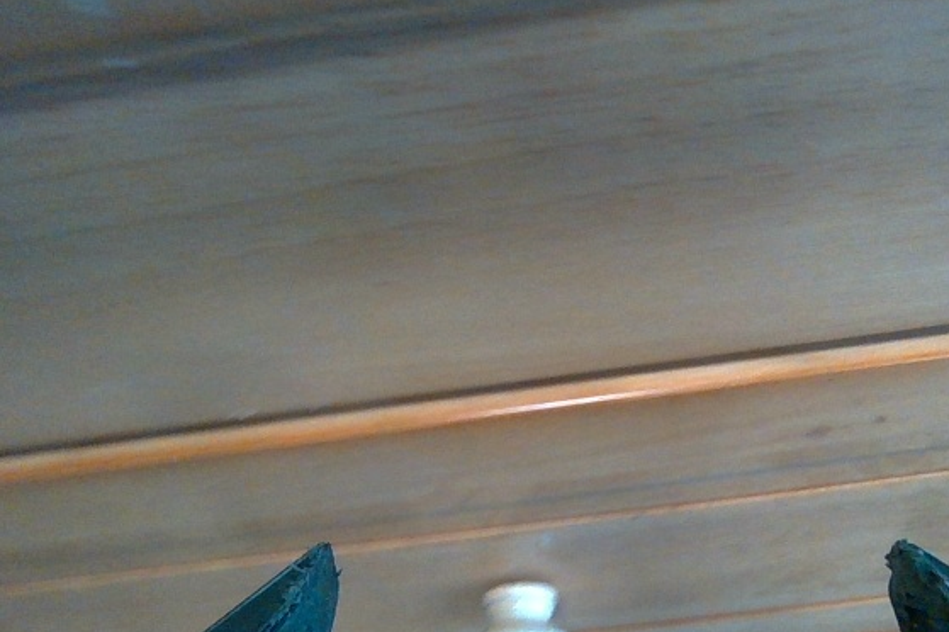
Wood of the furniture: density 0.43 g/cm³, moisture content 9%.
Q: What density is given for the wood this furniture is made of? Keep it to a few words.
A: 0.43 g/cm³
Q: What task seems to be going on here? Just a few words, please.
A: Possibly reaching towards wooden furniture
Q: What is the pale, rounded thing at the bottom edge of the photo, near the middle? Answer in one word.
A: Knob
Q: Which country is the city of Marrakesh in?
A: Marrakesh is in Morocco.
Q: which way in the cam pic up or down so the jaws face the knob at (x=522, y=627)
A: down
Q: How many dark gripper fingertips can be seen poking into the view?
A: Two dark fingertips can be seen.
